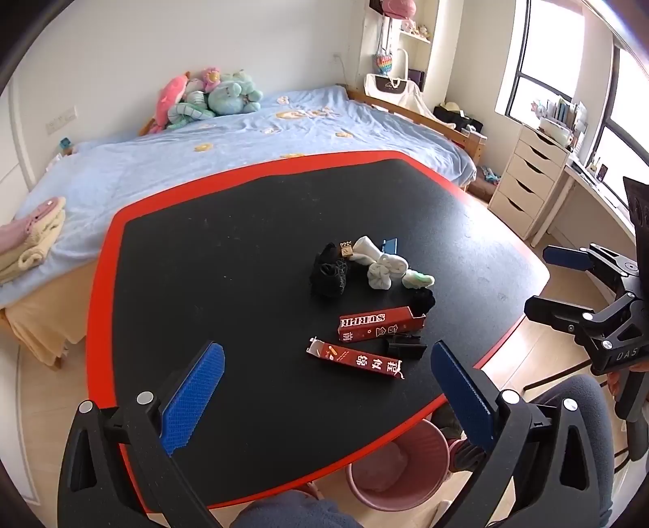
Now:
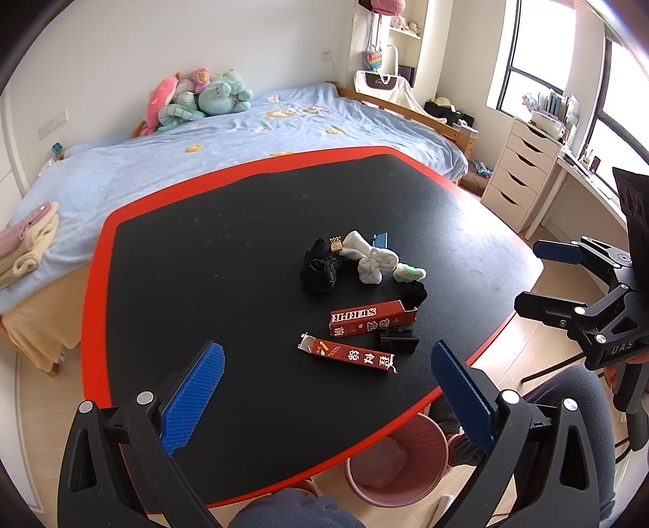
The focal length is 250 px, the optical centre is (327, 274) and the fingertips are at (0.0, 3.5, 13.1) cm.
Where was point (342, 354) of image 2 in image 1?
[350, 359]
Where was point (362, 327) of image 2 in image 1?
[370, 333]
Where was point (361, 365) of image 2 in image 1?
[369, 371]
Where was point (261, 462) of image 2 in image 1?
[265, 465]
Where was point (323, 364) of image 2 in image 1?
[331, 368]
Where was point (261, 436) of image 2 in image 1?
[266, 439]
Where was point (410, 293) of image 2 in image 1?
[418, 299]
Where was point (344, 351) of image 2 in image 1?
[353, 356]
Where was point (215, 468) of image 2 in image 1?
[218, 470]
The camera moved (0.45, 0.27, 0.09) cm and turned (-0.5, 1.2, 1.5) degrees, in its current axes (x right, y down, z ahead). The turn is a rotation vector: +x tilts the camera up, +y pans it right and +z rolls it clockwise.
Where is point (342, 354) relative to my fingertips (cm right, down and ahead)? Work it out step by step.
Match in image 1: (350, 359)
Lens distortion: small
Without the rotation = (350, 359) rotated by (0.5, -1.2, -1.5) degrees = (347, 356)
Shift in x = 347 - 342 = 5 px, too small to triangulate
Depth by eye: about 21.2 cm
Right of the camera: about 1.4 cm
Down from the camera: about 7.1 cm
From the fingertips = (right, down, depth) - fingertips = (1.4, 7.1, 21.2) - (0.0, 3.5, 13.1) = (1.4, 3.6, 8.1) cm
Would the fingertips close on that exact spot? no
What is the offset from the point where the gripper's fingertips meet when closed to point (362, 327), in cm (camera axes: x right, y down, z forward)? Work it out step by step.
Match in image 1: (370, 333)
Lens distortion: small
Without the rotation = (370, 333) rotated by (0.5, -1.2, -1.5) degrees = (366, 329)
Shift in x = 366 - 362 = 4 px, too small to triangulate
Depth by eye: about 24.1 cm
Right of the camera: about 3.5 cm
Down from the camera: about 5.3 cm
From the fingertips = (right, down, depth) - fingertips = (3.5, 5.3, 24.1) - (0.0, 3.5, 13.1) = (3.5, 1.8, 11.0) cm
Would the fingertips close on that exact spot? no
